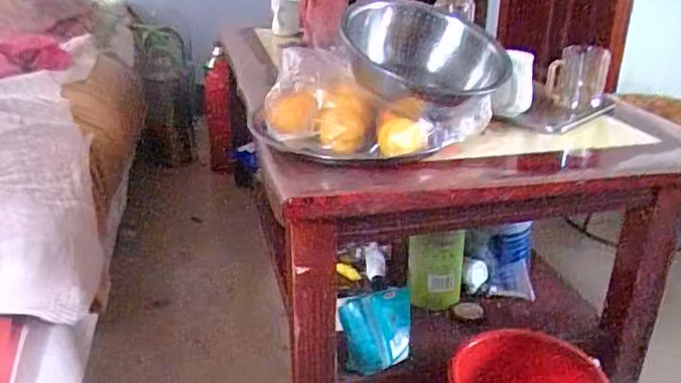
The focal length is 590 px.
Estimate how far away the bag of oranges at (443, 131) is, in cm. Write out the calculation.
Opposite edges: (258, 39), (490, 107)
True size ≈ 30.7 cm
Apparent size = √((490 − 258)² + (107 − 39)²) = 242 px
Depth = focal length × true size ÷ apparent size = 590 × 30.7 ÷ 242 = 74.8 cm
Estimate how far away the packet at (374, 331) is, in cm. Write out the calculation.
Opposite edges: (374, 292), (374, 374)
True size ≈ 12.3 cm
Apparent size = 374 − 292 = 82 px
Depth = focal length × true size ÷ apparent size = 590 × 12.3 ÷ 82 = 88.5 cm
